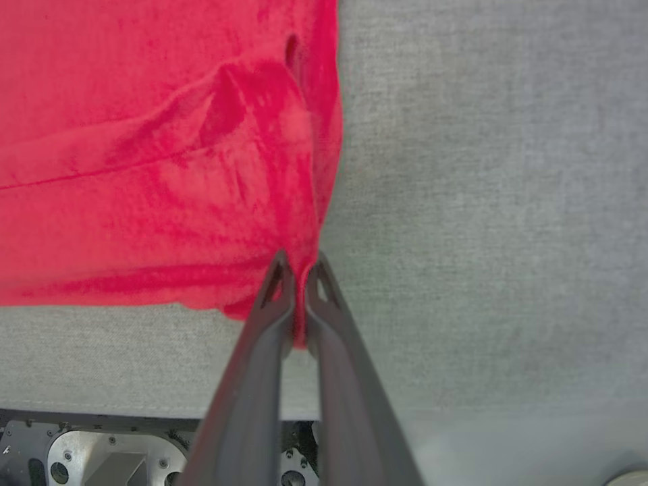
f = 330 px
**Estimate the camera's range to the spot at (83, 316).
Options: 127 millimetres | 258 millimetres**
127 millimetres

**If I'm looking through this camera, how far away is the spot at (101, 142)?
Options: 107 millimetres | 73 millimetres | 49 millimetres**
107 millimetres

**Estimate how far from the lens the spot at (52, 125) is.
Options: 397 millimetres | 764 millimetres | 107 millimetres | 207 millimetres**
107 millimetres

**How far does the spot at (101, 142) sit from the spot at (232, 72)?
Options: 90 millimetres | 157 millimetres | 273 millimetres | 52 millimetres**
52 millimetres

